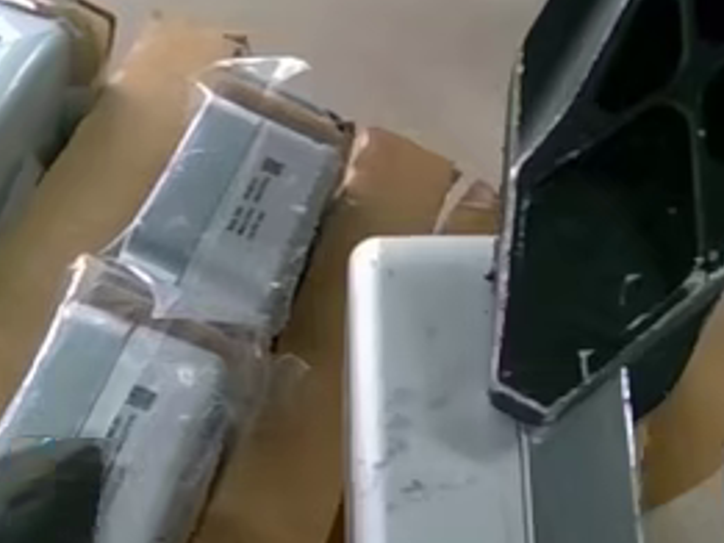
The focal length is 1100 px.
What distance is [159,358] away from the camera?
5.43 inches

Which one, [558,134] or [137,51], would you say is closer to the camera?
[558,134]

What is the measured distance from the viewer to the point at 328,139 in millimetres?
175

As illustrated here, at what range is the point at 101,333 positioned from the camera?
0.450 ft

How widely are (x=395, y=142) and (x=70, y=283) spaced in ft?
0.244

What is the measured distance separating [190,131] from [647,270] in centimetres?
9.6

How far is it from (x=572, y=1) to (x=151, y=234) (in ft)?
0.254

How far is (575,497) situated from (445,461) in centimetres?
1.1

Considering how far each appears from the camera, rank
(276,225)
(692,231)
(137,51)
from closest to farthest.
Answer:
(692,231)
(276,225)
(137,51)

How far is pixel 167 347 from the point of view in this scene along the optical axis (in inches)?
5.49

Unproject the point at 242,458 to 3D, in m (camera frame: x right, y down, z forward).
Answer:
(-0.016, 0.026, 0.148)

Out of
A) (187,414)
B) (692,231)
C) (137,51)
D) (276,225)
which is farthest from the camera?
(137,51)

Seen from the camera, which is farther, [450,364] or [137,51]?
[137,51]

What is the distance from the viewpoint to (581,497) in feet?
0.288

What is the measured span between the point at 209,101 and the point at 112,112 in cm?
2.1

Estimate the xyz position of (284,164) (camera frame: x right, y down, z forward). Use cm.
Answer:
(-1.2, -1.6, 16.7)

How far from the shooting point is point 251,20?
25.9cm

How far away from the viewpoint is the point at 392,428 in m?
0.090

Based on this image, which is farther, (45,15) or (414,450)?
(45,15)

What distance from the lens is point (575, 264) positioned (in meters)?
0.086

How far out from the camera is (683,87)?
8.5cm

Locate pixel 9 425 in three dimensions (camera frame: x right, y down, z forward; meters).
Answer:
(-0.041, 0.018, 0.126)
